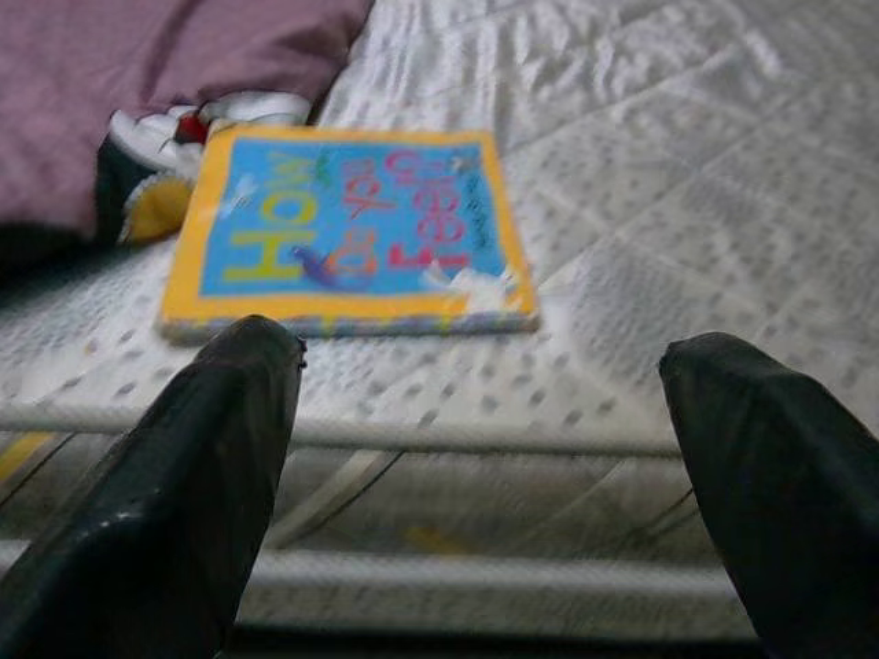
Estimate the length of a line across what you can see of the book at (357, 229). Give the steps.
True size ≈ 19.0 cm
Edge pixels: (178, 236), (514, 223)
Size in pixels = √((514 − 178)² + (236 − 223)²) = 336 px
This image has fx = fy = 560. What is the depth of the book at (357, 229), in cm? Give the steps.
Depth = focal length × true size ÷ size in pixels = 560 × 19.0 ÷ 336 = 31.7 cm
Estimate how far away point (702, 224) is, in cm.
34.9
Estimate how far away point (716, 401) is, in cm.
8.4
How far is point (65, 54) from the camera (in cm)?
43.3
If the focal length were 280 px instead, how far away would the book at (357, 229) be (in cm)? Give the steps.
Depth = focal length × true size ÷ size in pixels = 280 × 19.0 ÷ 336 = 15.8 cm
